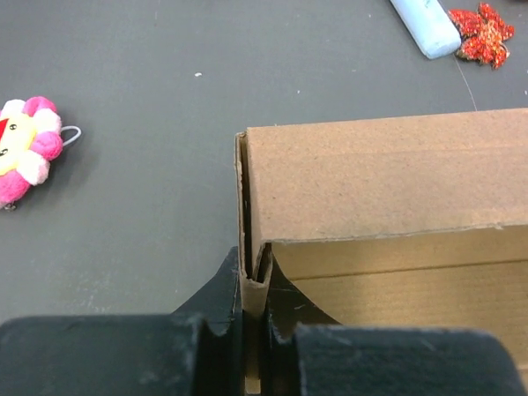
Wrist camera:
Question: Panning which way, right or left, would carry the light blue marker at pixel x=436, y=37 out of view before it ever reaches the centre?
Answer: left

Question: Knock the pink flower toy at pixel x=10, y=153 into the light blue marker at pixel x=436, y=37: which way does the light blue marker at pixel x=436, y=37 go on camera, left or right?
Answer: right

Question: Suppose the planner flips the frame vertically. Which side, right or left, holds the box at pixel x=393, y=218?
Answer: right

